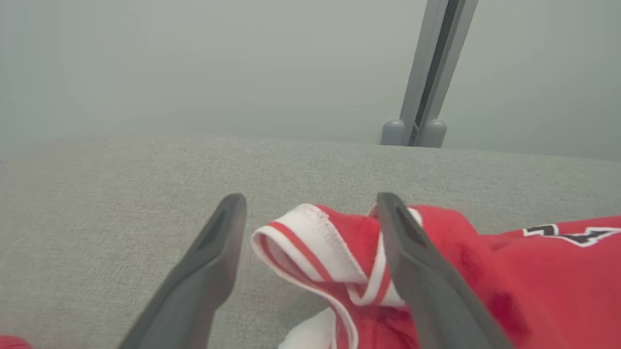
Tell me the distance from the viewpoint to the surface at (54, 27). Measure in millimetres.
535 millimetres.
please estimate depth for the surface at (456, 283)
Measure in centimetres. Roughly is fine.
The surface at (456, 283) sits about 7 centimetres away.
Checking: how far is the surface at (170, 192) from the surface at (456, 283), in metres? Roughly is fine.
My estimate is 0.25 metres.
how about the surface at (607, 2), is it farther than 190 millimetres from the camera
yes
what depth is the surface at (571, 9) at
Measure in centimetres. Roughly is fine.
The depth is 47 centimetres.
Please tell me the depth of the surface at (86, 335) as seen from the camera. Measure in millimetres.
182 millimetres, roughly.
